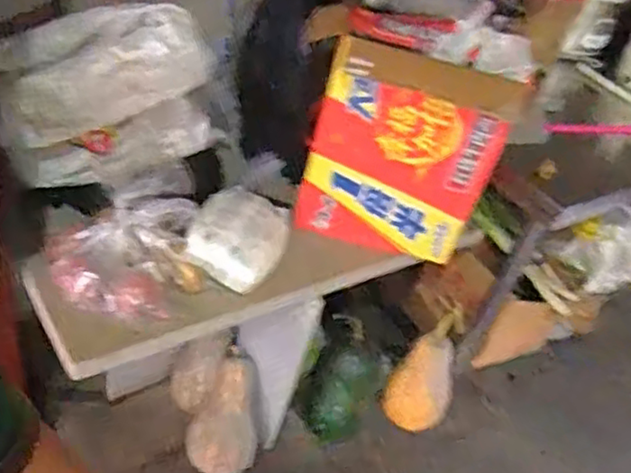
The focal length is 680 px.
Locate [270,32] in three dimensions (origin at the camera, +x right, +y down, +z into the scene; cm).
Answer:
(-9.5, -42.8, 143.1)

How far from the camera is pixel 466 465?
5.621 feet

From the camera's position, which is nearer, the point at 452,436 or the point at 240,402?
the point at 240,402

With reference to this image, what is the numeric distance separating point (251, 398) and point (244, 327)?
0.16 m

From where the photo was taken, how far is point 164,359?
5.297ft

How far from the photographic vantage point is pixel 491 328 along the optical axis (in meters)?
1.66

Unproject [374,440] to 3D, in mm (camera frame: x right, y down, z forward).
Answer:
(143, 497, 1670)

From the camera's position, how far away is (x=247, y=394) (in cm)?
152.2

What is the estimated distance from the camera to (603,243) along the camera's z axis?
1.76 meters

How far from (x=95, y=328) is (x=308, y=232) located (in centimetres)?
47.1

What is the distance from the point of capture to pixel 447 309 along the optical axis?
170.9 centimetres

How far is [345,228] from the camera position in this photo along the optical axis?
1.37m

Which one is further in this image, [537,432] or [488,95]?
[537,432]

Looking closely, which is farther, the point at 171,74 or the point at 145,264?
the point at 145,264

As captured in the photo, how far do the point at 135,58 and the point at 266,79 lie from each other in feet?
1.62

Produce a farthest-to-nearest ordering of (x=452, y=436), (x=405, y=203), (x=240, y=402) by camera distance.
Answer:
(x=452, y=436) → (x=240, y=402) → (x=405, y=203)

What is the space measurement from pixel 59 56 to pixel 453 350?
112.3cm

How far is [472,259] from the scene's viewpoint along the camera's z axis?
1.69 meters

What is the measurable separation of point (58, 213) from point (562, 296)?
43.72 inches

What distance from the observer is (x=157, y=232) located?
3.821 ft

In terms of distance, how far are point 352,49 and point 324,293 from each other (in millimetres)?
457

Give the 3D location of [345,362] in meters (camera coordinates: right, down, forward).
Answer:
(0.071, 0.302, 1.634)

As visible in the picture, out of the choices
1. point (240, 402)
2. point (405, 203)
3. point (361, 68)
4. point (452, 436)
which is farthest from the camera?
point (452, 436)
